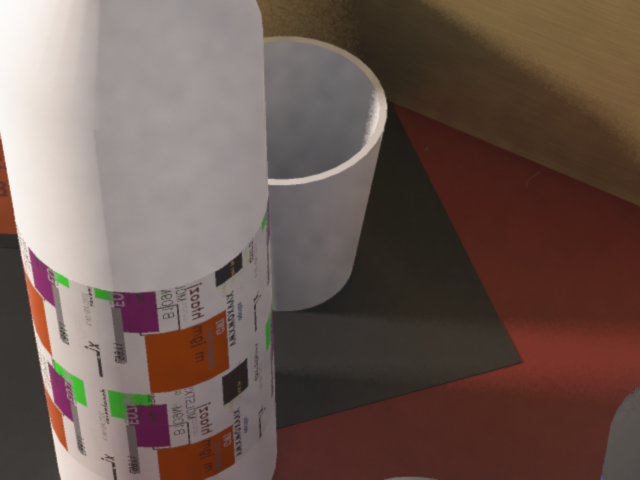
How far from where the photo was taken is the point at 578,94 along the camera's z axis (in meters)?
0.855

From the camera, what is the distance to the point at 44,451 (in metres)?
0.832

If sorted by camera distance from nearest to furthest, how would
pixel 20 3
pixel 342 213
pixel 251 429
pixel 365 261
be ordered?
pixel 20 3, pixel 251 429, pixel 342 213, pixel 365 261

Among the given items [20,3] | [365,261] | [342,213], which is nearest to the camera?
[20,3]

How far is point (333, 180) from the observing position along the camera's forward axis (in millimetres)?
808

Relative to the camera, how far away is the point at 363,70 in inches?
33.17

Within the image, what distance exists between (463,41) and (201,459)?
0.726 ft

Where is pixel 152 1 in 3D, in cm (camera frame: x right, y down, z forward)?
(-5.0, -7.1, 61.5)

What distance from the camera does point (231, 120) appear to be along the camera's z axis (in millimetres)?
647

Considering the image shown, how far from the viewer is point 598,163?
903mm

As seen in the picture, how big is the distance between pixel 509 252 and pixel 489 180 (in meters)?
0.043

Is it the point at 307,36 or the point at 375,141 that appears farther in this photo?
the point at 307,36

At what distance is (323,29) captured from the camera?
36.68 inches

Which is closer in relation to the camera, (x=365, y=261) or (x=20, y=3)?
(x=20, y=3)

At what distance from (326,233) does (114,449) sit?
5.42 inches

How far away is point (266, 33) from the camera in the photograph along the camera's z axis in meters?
0.970

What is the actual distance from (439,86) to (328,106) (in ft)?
0.235

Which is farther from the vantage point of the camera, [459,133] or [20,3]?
[459,133]

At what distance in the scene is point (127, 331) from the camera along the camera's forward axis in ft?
2.300

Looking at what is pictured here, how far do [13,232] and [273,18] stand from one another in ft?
0.522

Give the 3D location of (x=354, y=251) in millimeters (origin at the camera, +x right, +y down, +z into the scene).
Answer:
(15, 5, 877)

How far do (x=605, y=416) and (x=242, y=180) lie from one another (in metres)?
0.240

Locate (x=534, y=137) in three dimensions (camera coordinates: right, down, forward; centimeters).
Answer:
(9.5, -4.6, 91.4)
